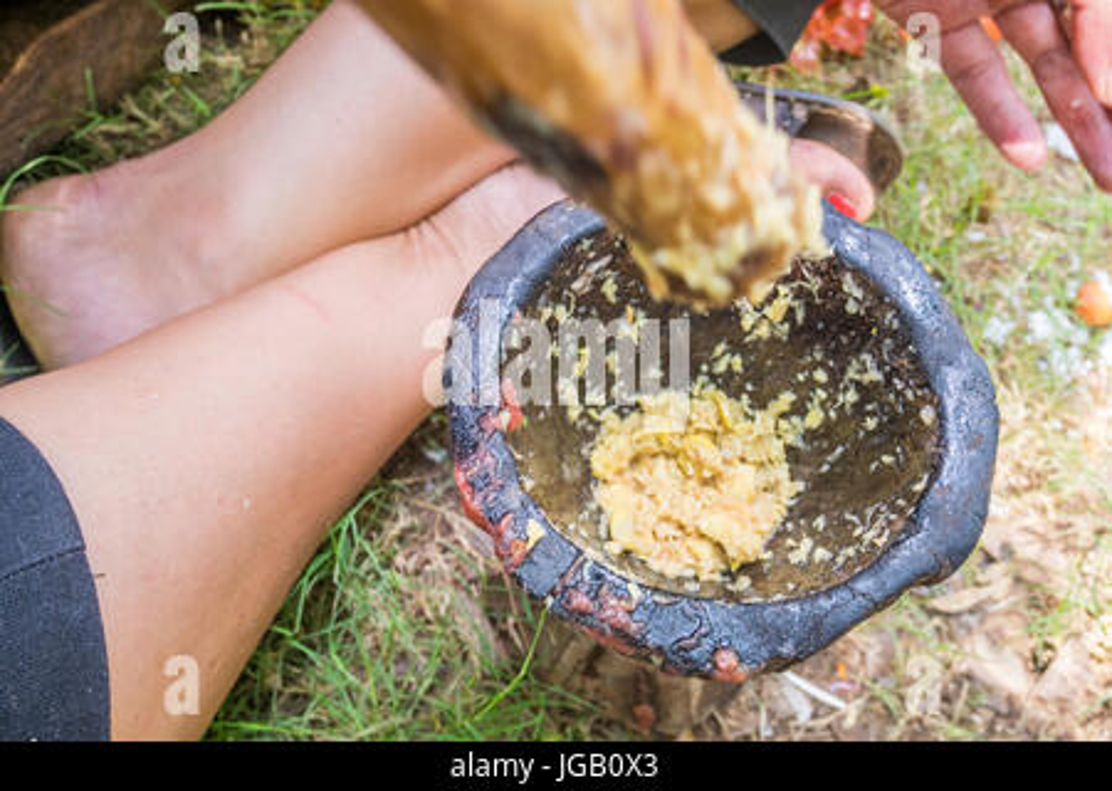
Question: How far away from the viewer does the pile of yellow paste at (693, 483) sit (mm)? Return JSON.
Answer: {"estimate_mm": 651}

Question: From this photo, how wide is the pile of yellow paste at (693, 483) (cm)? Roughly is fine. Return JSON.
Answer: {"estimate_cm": 9}

